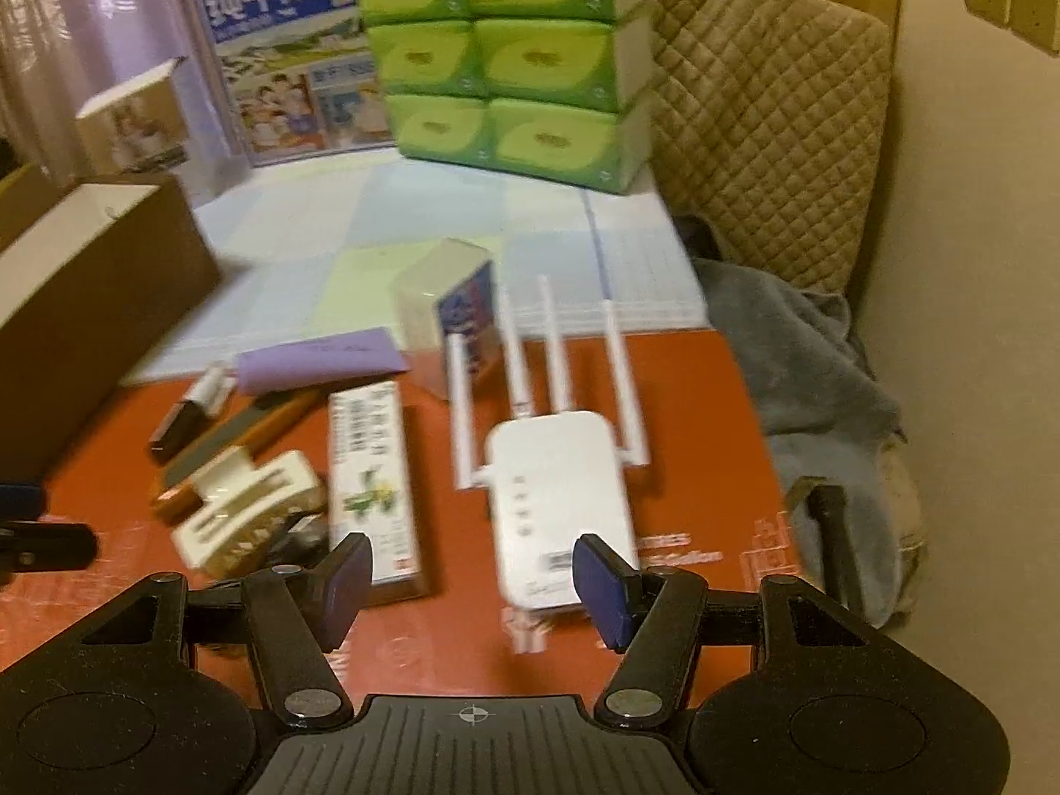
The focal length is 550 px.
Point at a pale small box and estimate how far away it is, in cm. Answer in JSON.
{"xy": [443, 295], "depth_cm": 27.6}
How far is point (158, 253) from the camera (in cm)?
39.2
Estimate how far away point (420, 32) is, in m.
0.421
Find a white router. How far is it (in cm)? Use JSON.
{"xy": [553, 477], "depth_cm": 23.8}
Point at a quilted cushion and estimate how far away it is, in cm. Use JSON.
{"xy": [773, 77], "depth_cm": 51.9}
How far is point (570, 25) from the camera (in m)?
0.349
